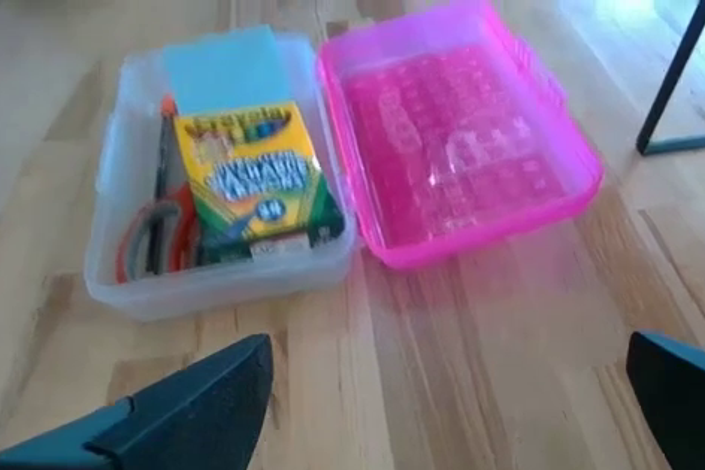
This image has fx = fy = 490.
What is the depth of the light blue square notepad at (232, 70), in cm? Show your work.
True size ≈ 7.1 cm
Endpoints: (169, 82), (281, 61)
Size in pixels = √((281 − 169)² + (82 − 61)²) = 114 px
Depth = focal length × true size / size in pixels = 490 × 7.1 / 114 = 30.5 cm
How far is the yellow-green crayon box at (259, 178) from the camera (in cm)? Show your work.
True size ≈ 6.7 cm
Endpoints: (193, 192), (319, 167)
Size in pixels = √((319 − 193)² + (192 − 167)²) = 128 px
Depth = focal length × true size / size in pixels = 490 × 6.7 / 128 = 25.6 cm
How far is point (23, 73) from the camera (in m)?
0.395
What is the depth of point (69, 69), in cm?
39.9
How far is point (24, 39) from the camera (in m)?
0.425
